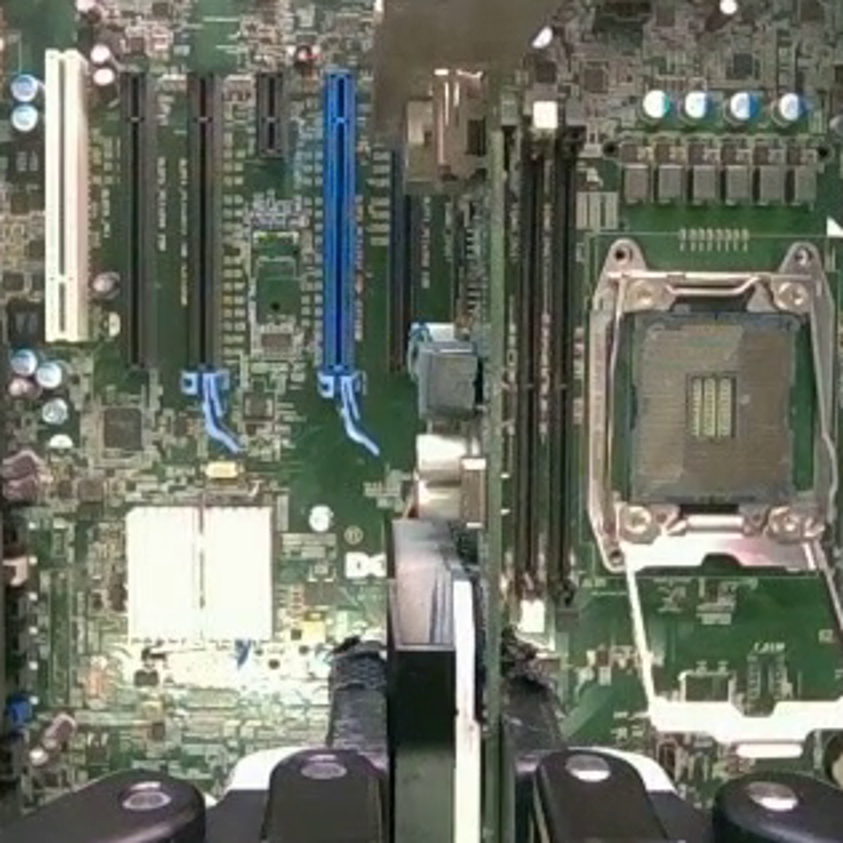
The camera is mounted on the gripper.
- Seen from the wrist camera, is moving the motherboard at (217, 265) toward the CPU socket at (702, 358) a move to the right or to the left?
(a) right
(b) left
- (a) right
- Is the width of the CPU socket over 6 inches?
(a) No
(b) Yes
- (a) No
